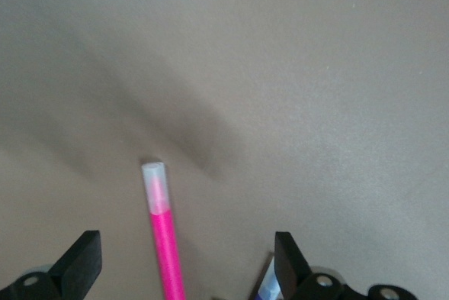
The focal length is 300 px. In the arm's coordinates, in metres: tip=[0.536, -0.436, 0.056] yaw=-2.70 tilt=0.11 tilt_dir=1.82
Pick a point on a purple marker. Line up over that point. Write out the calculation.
Purple marker: at (262, 299)
Going straight down, the gripper lands at: (195, 204)
Offset right in the picture ~ 0.053 m
Offset up in the picture ~ -0.082 m
Picture right, in the arm's axes = (cos(yaw), sin(yaw)) = (cos(-2.70), sin(-2.70)) = (-0.904, -0.427)
Picture up, in the arm's axes = (-sin(yaw), cos(yaw)) = (0.427, -0.904)
Move = offset right * picture right + offset up * picture up = 0.053 * (-0.904, -0.427) + (-0.082) * (0.427, -0.904) = (-0.083, 0.051) m
Goal = tip + move = (0.536, -0.436) + (-0.083, 0.051) = (0.453, -0.385) m
Distance to move = sqrt((-0.083)**2 + 0.051**2) = 0.097 m
Lined up before moving (within 0.02 m)? 0.097 >= 0.02, so no
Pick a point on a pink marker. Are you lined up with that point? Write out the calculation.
Pink marker: at (163, 246)
Going straight down, the gripper lands at: (195, 204)
Offset right in the picture ~ -0.024 m
Offset up in the picture ~ -0.032 m
Picture right, in the arm's axes = (cos(yaw), sin(yaw)) = (cos(-2.70), sin(-2.70)) = (-0.904, -0.427)
Picture up, in the arm's axes = (-sin(yaw), cos(yaw)) = (0.427, -0.904)
Move = offset right * picture right + offset up * picture up = -0.024 * (-0.904, -0.427) + (-0.032) * (0.427, -0.904) = (0.008, 0.039) m
Goal = tip + move = (0.536, -0.436) + (0.008, 0.039) = (0.544, -0.397) m
Distance to move = sqrt(0.008**2 + 0.039**2) = 0.040 m
Lined up (within 0.02 m)? 0.040 >= 0.02, so no
